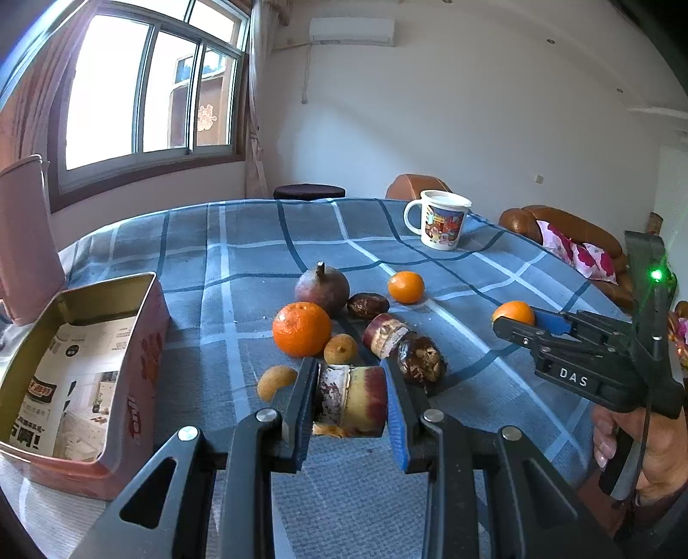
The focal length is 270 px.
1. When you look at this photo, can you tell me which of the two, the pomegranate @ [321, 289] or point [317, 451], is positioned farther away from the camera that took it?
The pomegranate @ [321, 289] lies farther out.
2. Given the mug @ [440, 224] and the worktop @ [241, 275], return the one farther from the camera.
I'd go with the mug.
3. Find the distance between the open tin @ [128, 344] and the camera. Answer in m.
I'd estimate 0.12 m.
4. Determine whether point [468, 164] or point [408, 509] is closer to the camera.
It looks like point [408, 509] is nearer.
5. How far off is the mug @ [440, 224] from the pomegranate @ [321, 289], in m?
The distance is about 0.31 m.
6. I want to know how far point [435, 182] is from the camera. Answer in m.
It's roughly 1.42 m from the lens.
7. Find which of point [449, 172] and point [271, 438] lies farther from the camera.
That's point [449, 172].
